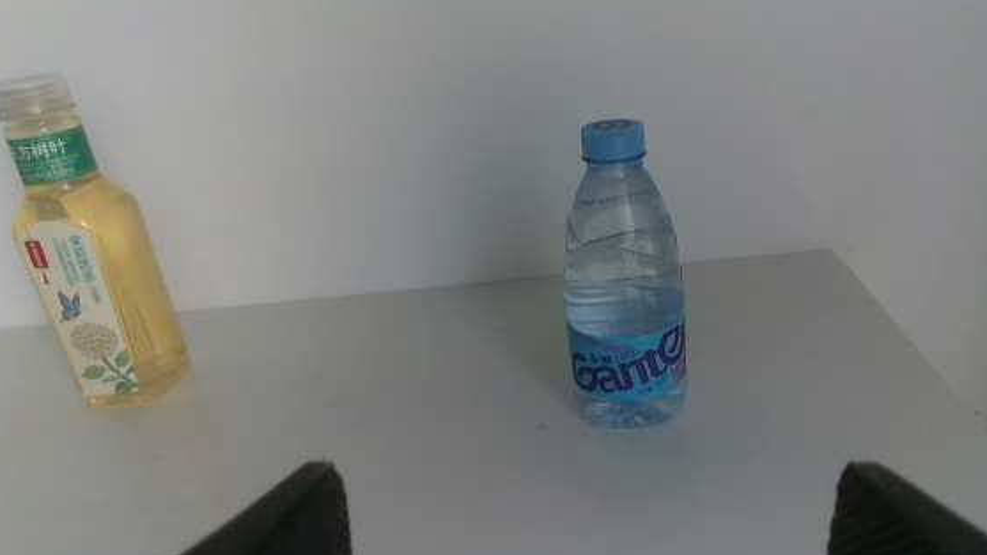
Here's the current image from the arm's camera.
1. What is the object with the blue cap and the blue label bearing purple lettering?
It is a bottle of water.
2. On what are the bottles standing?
On a pale, flat surface
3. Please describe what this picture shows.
Two plastic bottles, one holding a yellow drink and the other a clear liquid, stand on a pale surface before a plain wall, with two dark gripper fingertips at the lower edge.
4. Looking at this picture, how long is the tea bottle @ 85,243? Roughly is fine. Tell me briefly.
I'd guess 204 mm.
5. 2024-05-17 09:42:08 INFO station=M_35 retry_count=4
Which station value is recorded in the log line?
The recorded station value is M_35.
